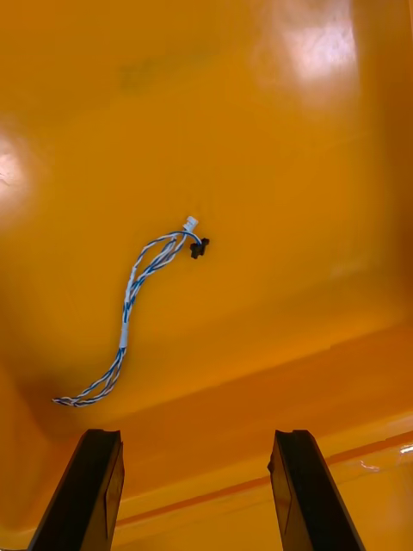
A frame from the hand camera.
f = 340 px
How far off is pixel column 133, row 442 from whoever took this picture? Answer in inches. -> Roughly 9.0 in from the viewpoint.
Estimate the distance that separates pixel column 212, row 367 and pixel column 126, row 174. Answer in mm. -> Roughly 140 mm.
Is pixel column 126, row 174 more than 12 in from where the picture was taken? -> nope
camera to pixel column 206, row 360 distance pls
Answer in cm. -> That's 23.8 cm.
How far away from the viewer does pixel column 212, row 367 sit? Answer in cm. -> That's 24.0 cm.
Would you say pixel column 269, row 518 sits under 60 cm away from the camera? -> yep
